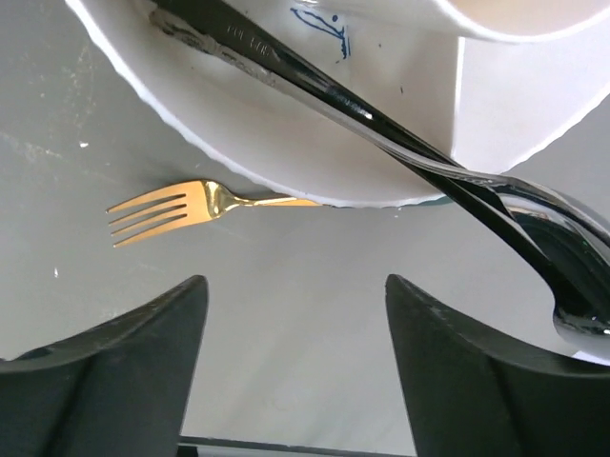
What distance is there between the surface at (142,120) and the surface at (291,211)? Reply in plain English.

The 3D distance between the surface at (142,120) and the surface at (291,211) comes to 8.7 cm.

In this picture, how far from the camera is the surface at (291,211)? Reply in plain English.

The picture puts the surface at (291,211) at a depth of 20.8 cm.

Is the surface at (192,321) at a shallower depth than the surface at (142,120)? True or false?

True

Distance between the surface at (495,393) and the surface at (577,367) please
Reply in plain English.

The actual distance between the surface at (495,393) and the surface at (577,367) is close to 1.5 cm.

